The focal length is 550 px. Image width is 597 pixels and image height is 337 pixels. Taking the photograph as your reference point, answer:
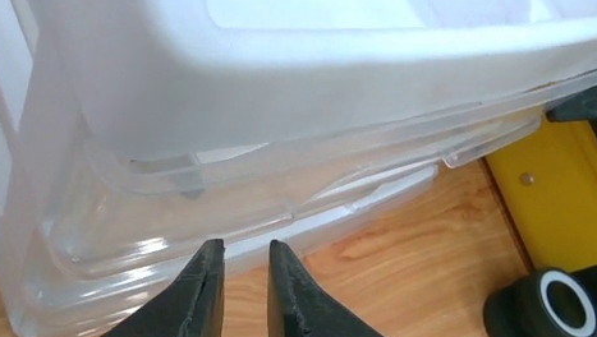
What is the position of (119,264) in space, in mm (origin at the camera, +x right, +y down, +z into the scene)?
(-60, 32, 178)

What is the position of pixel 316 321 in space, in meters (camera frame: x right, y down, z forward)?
(0.003, 0.025, 0.090)

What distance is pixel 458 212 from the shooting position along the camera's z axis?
1.433 feet

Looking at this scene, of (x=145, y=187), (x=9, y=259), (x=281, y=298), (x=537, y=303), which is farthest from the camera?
(x=537, y=303)

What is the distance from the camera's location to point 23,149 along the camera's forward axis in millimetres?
142

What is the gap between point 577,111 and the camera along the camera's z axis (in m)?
0.266

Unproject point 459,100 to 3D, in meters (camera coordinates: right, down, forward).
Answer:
(0.041, -0.018, 0.148)

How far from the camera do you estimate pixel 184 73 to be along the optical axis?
80mm

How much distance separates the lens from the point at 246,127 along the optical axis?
104mm

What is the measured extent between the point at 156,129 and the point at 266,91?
0.020 m

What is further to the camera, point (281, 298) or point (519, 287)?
point (519, 287)

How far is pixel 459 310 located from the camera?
0.393 m

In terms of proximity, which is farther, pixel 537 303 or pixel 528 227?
pixel 528 227

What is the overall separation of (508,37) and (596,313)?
1.050ft

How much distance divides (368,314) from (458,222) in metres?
0.121

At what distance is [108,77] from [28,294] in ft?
0.465

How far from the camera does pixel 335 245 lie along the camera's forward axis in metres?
0.362

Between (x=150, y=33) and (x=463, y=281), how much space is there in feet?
1.223

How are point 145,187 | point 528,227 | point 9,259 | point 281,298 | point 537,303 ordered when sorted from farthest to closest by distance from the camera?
point 528,227 → point 537,303 → point 9,259 → point 145,187 → point 281,298

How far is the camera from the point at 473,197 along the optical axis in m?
0.453

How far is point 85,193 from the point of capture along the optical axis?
12.8 centimetres

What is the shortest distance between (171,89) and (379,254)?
31.4 centimetres

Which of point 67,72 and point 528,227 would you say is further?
point 528,227
